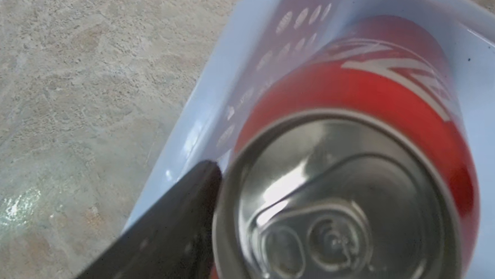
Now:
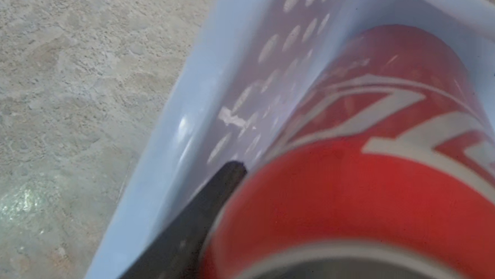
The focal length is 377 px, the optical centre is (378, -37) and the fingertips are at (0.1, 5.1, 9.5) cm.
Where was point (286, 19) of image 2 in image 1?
[298, 1]
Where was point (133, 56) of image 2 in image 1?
[163, 41]
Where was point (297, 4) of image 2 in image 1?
out of view
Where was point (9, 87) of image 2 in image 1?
[55, 66]
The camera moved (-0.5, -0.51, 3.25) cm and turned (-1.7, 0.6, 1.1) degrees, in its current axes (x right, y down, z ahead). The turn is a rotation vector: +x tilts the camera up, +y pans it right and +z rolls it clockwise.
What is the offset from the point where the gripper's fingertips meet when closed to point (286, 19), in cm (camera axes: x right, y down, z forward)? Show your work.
Same point in image 1: (298, 1)
Lens distortion: small
Corrected for the turn = (298, 1) rotated by (1.7, -0.6, -1.1) degrees = (295, -9)
Shift in y = -9 - 19 = -28 px
Pixels from centre = -9 - (-37) = 28 px
Depth = (focal length * move down - pixels from centre * move ahead) / shift = (377 * (-0.51) - 28 * 3.25) / (-28) = (-192.27 - 91) / (-28) = -283.27 / (-28) = 10.1 cm
Right of the camera = (x - centre x) * depth / focal length = (286 - 378) * 10.1 / 377 = -2.5 cm
Down from the camera = (y - centre y) * depth / focal length = (19 - (-37)) * 10.1 / 377 = 1.5 cm
Offset = (right, down, depth) - fingertips = (-2.5, 1.5, 10.1) - (0.1, 5.1, 9.5) = (-2.6, -3.6, 0.6) cm
Would closing now pinch that exact spot? no
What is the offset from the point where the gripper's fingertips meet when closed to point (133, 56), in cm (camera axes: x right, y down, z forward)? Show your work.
Same point in image 1: (163, 41)
Lens distortion: small
Corrected for the turn = (163, 41) rotated by (1.7, -0.6, -1.1) degrees = (160, 34)
Shift in x = 160 - 133 = 27 px
Pixels from centre = 160 - 378 = -218 px
Depth = (focal length * move right - pixels from centre * move ahead) / shift = (377 * (-0.5) - (-218) * 3.25) / 27 = (-188.5 - (-708.5)) / 27 = 520 / 27 = 19.3 cm
Right of the camera ≈ -12.5 cm
Down from the camera ≈ 4.4 cm
Offset = (right, down, depth) - fingertips = (-12.5, 4.4, 19.3) - (0.1, 5.1, 9.5) = (-12.6, -0.7, 9.8) cm
Would closing now pinch that exact spot? no
